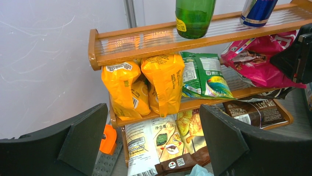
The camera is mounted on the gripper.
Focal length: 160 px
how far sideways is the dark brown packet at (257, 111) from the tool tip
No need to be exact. It's 29cm to the right.
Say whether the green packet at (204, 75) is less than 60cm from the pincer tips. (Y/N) Y.
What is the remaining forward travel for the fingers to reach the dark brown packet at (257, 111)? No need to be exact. I'd say 15cm.
